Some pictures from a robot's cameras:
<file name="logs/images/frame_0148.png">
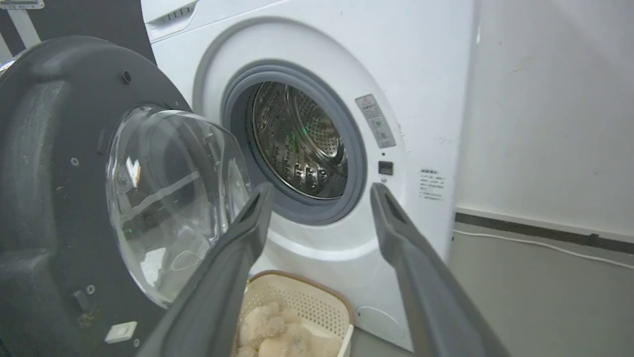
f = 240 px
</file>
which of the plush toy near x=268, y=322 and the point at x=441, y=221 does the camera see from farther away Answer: The plush toy near x=268, y=322
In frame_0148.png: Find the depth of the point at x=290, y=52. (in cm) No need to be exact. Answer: 36 cm
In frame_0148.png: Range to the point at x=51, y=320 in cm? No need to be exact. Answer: 15 cm
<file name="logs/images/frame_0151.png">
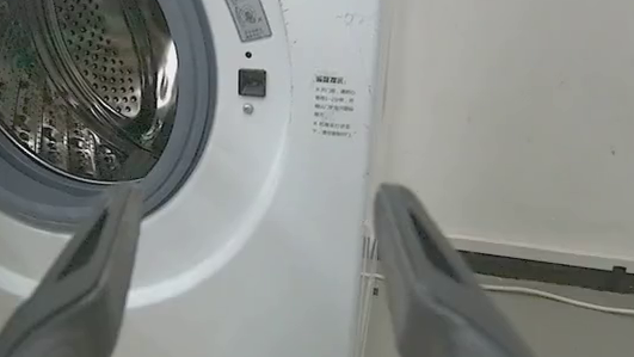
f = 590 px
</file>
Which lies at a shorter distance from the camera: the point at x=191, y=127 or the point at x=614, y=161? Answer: The point at x=191, y=127
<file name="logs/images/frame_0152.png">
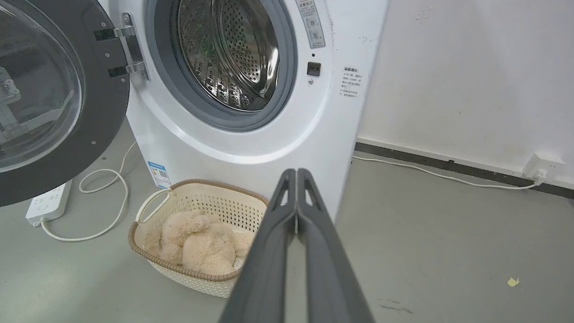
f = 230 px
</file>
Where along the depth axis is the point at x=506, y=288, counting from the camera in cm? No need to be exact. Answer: 56 cm
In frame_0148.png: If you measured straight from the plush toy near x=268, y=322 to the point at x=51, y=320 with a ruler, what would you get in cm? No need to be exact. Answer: 44 cm
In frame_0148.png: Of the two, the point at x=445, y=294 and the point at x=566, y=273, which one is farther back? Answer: The point at x=566, y=273
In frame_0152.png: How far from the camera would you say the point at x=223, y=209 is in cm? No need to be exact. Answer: 66 cm
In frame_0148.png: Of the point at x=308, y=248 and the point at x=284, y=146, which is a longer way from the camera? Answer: The point at x=284, y=146
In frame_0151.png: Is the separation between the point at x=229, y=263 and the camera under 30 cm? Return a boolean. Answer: False
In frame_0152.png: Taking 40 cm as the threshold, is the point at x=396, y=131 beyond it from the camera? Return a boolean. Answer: True
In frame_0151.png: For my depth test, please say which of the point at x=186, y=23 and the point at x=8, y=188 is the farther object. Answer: The point at x=8, y=188
